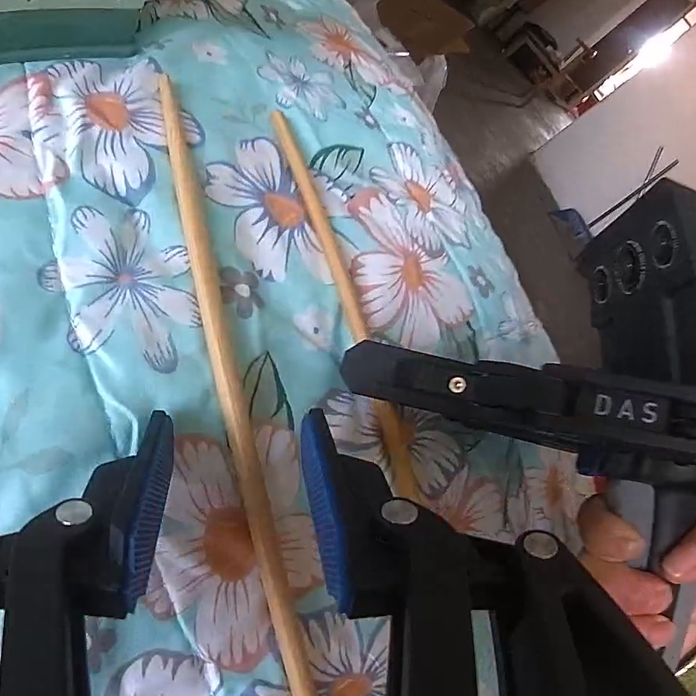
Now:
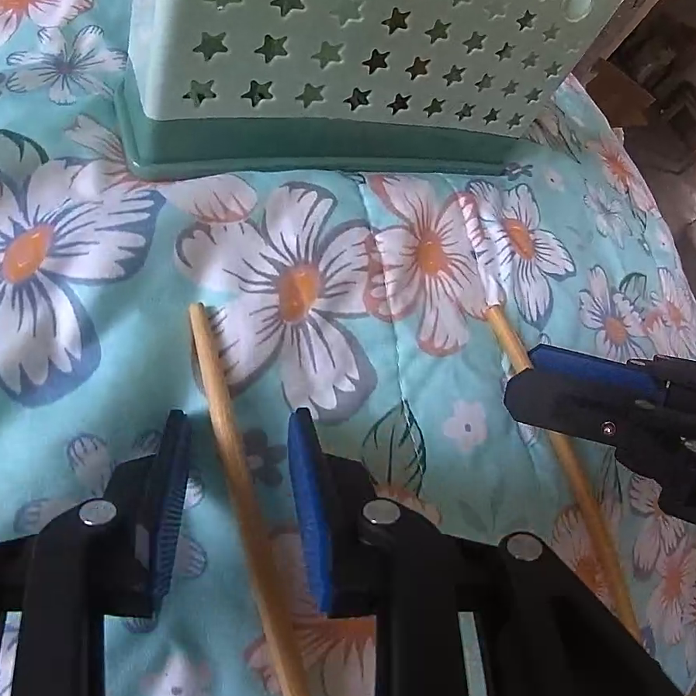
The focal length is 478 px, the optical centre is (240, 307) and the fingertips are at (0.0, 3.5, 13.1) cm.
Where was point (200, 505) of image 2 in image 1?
out of view
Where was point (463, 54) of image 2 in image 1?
out of view
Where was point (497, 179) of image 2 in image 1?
[116, 59]
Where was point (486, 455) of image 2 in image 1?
out of view
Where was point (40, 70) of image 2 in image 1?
out of view
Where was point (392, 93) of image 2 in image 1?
out of view
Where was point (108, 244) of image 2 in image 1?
out of view
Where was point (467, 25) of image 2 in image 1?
out of view
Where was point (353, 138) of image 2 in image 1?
out of view
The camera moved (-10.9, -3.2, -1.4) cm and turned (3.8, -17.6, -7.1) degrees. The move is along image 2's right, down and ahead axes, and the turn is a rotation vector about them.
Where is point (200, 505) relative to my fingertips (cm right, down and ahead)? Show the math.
Match in image 1: out of view, so can't triangulate
Depth: about 11.2 cm
Right of the camera: about -1.0 cm
Down from the camera: about 5.0 cm
Offset = (right, down, depth) - fingertips = (-1.0, 5.0, 11.2) - (0.0, 3.5, 13.1) = (-1.0, 1.5, -1.9) cm
Would the fingertips close on that exact spot? yes
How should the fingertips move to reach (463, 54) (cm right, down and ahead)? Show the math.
Match in image 1: out of view, so can't triangulate
Depth: about 13.9 cm
Right of the camera: about 7.9 cm
Down from the camera: about -9.0 cm
Offset = (right, down, depth) - fingertips = (7.9, -9.0, 13.9) - (0.0, 3.5, 13.1) = (7.9, -12.5, 0.8) cm
Would the fingertips close on that exact spot? no
